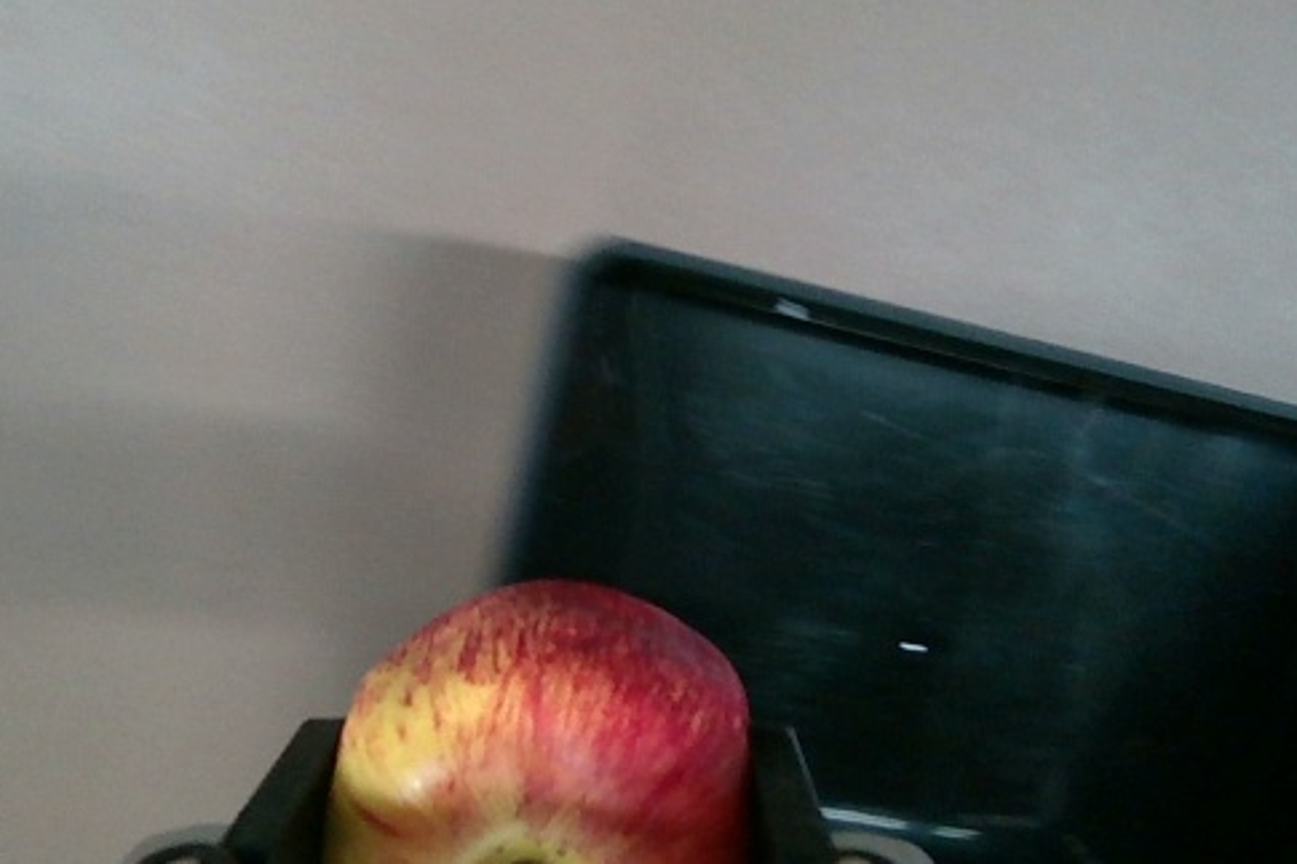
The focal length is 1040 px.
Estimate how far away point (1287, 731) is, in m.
0.39
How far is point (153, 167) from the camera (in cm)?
32.6
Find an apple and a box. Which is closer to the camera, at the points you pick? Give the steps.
Apple: pixel (536, 819), depth ~ 13.0 cm
Box: pixel (1004, 538), depth ~ 36.8 cm
Compare the depths: 13.0 < 36.8
Answer: apple
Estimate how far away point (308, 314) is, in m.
0.34
